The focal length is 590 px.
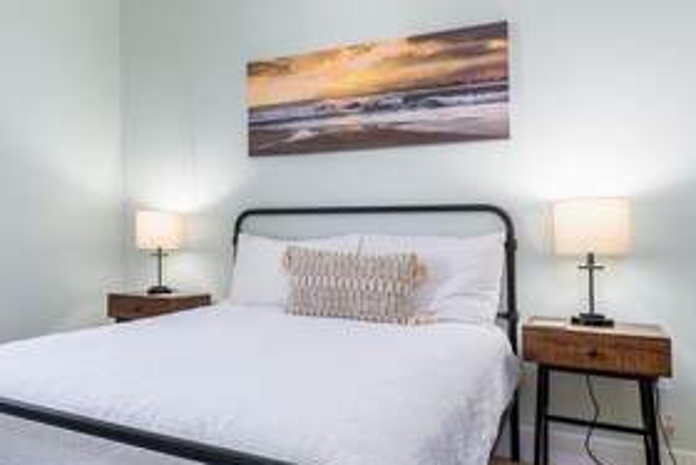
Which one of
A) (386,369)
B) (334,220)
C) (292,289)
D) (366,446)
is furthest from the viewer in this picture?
(334,220)

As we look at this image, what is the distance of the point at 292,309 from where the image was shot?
260cm

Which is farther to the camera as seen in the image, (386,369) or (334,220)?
(334,220)

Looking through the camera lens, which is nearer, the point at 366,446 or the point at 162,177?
the point at 366,446

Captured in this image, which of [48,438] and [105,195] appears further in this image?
[105,195]

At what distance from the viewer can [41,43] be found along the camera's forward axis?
124 inches

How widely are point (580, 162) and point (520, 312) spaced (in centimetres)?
71

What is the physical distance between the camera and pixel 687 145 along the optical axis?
276 centimetres

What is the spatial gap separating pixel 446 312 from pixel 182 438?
5.41 ft

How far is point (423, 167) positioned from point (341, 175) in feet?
1.41

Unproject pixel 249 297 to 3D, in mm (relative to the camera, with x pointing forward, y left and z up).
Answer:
(2924, 521, -327)

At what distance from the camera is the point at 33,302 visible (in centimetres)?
304

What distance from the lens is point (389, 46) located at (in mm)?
3126

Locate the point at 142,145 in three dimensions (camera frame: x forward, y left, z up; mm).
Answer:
(3671, 1356, 563)

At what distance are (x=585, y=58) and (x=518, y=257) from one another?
0.92m

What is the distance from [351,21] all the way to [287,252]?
130 centimetres

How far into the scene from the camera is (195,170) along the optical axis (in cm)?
356

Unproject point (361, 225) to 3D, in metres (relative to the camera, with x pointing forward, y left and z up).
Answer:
(3.19, -0.03, 0.03)

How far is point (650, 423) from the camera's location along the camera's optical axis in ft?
8.04

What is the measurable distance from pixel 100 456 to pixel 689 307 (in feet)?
8.01

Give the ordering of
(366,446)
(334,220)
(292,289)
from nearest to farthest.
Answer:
(366,446)
(292,289)
(334,220)

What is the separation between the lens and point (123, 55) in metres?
3.75

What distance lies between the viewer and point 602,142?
112 inches
